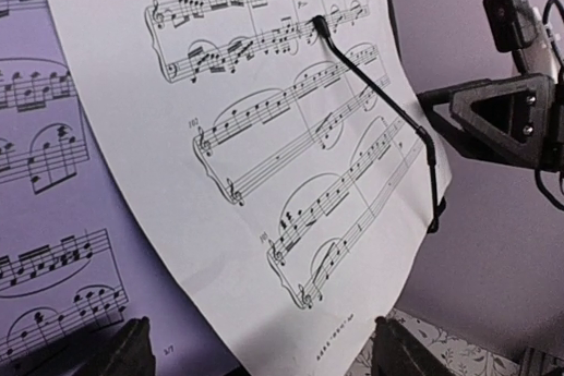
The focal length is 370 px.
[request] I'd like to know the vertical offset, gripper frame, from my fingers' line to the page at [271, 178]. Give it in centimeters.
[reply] Up by 1.6 centimetres
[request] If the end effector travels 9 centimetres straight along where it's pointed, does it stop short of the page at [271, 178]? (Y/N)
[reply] N
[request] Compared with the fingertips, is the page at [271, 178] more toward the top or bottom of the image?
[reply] Top
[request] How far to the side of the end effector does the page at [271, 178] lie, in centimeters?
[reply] Right by 0.3 centimetres
